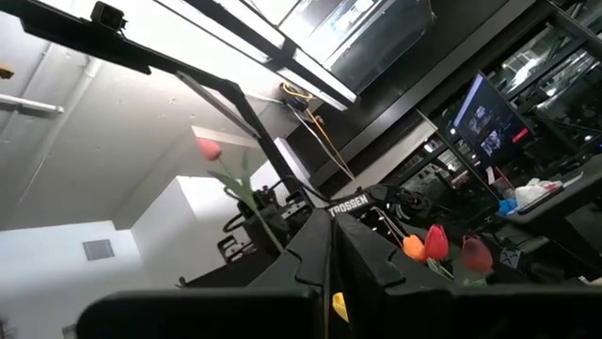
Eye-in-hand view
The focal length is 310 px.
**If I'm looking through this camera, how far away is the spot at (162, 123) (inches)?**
113.3

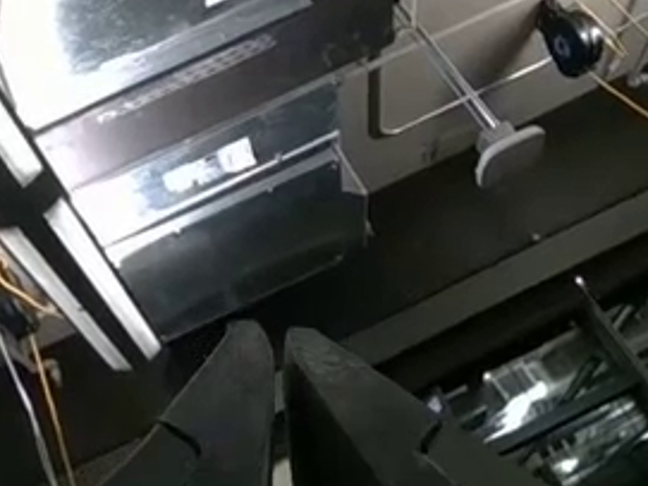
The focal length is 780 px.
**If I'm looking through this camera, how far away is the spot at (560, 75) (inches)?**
157.0

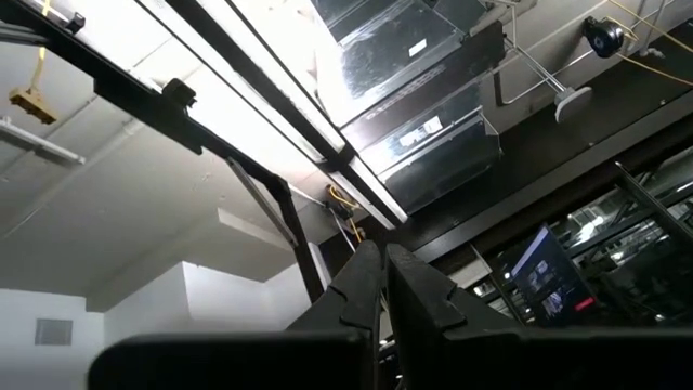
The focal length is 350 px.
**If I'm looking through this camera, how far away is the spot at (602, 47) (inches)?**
115.8

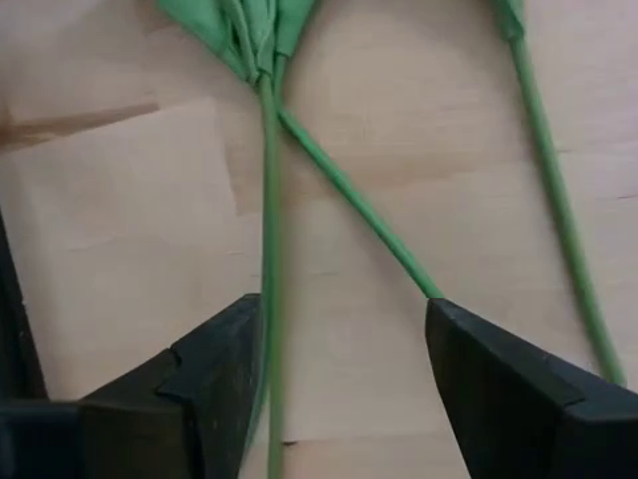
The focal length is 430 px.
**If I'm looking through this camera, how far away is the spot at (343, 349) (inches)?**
6.1

